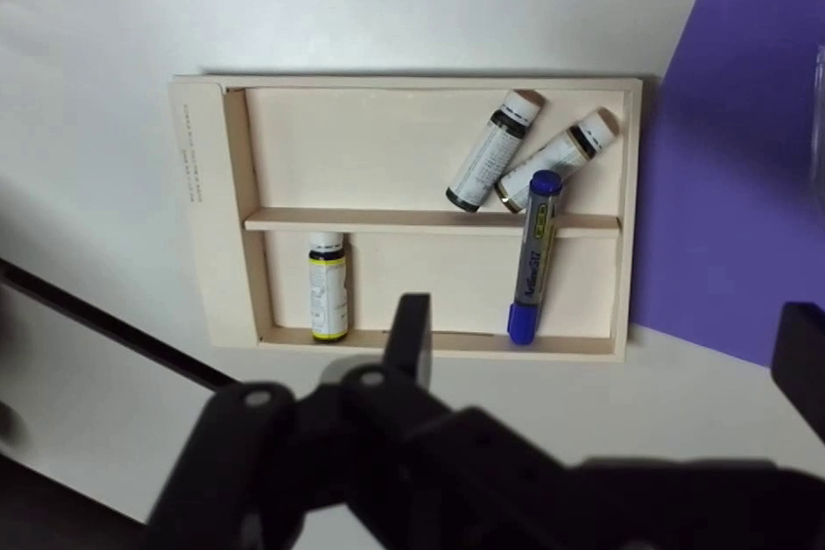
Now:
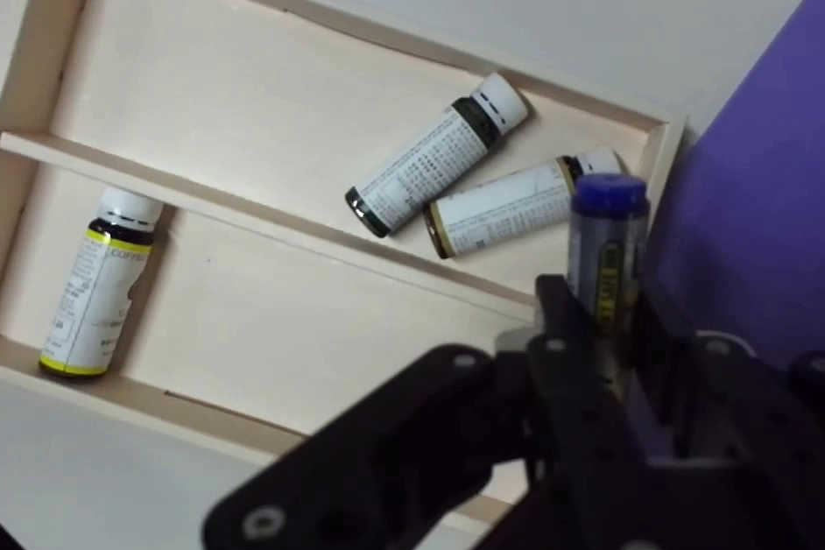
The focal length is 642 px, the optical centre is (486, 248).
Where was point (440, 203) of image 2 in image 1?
[503, 181]
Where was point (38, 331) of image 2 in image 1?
[304, 319]
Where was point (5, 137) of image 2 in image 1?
[246, 223]
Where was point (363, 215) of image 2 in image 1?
[460, 203]
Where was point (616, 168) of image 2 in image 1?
[607, 128]
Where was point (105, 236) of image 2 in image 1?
[321, 260]
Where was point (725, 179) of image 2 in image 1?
[686, 102]
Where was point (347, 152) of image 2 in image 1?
[436, 163]
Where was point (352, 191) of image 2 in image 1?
[448, 190]
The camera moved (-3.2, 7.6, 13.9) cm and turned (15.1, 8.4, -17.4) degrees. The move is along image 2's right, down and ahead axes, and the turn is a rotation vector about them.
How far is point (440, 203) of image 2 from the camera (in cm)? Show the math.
Same point in image 1: (503, 181)
Lens distortion: small
Corrected for the turn = (503, 181) rotated by (-15.1, -8.4, 17.4) degrees = (403, 343)
Parallax in y = 343 - 203 = 140 px
Pixels from centre = 343 - 248 = 95 px
Depth = (focal length * move down - pixels from centre * move ahead) / parallax = (642 * 7.6 - 95 * 13.9) / 140 = (4879.2 - 1320.5) / 140 = 3558.7 / 140 = 25.4 cm
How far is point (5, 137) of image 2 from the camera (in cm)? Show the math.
Same point in image 1: (246, 223)
Lens distortion: small
Corrected for the turn = (246, 223) rotated by (-15.1, -8.4, 17.4) degrees = (124, 304)
Parallax in y = 304 - 137 = 167 px
Pixels from centre = 304 - 248 = 56 px
Depth = (focal length * move down - pixels from centre * move ahead) / parallax = (642 * 7.6 - 56 * 13.9) / 167 = (4879.2 - 778.4) / 167 = 4100.8 / 167 = 24.6 cm
